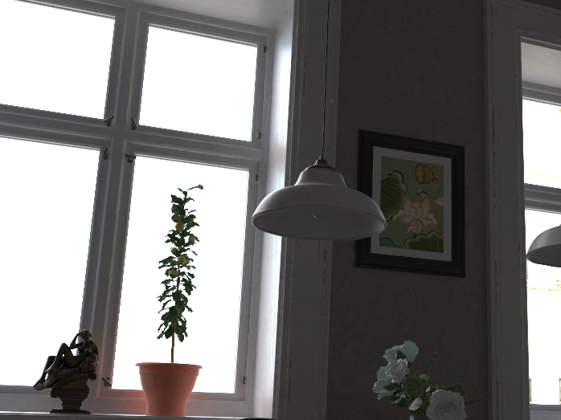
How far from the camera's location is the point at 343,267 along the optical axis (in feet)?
9.74

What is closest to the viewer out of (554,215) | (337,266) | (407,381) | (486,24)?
(407,381)

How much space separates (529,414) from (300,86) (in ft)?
5.72

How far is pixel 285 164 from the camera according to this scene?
9.90 feet

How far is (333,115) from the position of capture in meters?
3.10

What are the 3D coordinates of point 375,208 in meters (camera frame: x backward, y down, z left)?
(-1.89, 0.00, -0.25)

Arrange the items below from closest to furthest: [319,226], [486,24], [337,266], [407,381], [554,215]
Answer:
[407,381]
[319,226]
[337,266]
[486,24]
[554,215]

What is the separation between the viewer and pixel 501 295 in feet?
10.1

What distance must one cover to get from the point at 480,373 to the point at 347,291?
2.29 feet

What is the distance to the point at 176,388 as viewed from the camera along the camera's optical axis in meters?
2.85

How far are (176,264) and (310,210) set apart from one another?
1.07 meters

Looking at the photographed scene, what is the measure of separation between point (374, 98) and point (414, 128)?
0.22 metres

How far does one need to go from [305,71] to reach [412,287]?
41.1 inches

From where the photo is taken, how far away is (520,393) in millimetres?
2993

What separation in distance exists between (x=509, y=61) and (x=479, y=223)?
84cm

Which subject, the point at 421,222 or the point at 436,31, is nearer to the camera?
the point at 421,222

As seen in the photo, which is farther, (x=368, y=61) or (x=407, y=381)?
(x=368, y=61)

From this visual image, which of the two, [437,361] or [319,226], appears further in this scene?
[437,361]

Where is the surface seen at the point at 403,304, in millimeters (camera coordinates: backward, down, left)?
(-2992, 405, -522)

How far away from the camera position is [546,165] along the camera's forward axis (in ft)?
26.7

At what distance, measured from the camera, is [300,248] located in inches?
115

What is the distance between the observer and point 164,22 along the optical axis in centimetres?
347

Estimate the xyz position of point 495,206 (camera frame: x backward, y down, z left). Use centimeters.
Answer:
(-319, -2, -98)
